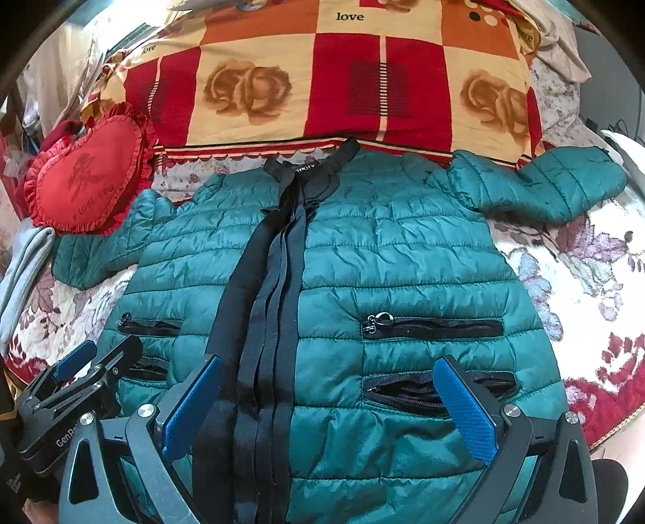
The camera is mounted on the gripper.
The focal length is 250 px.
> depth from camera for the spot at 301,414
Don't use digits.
Fourteen centimetres
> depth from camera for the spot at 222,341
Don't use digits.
Seventeen centimetres
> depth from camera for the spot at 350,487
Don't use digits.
Eleven centimetres
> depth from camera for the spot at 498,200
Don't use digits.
Twenty-three centimetres
